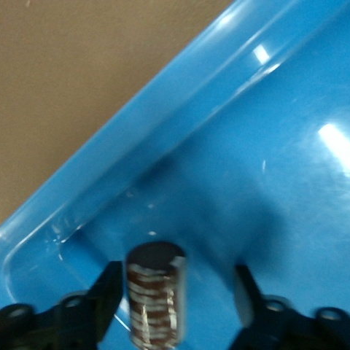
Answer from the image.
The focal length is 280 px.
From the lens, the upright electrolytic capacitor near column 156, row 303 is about 5.0 inches away.
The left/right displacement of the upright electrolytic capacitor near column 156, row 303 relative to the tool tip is 0.3 inches left.
